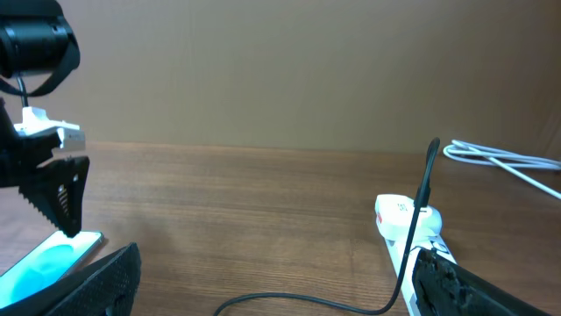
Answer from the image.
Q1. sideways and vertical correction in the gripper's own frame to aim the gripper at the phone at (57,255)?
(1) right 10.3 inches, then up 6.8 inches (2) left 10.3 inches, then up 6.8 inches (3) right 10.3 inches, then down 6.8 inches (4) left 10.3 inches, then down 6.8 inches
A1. 4

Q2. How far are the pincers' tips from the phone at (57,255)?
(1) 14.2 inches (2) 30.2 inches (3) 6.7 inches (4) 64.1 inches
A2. 1

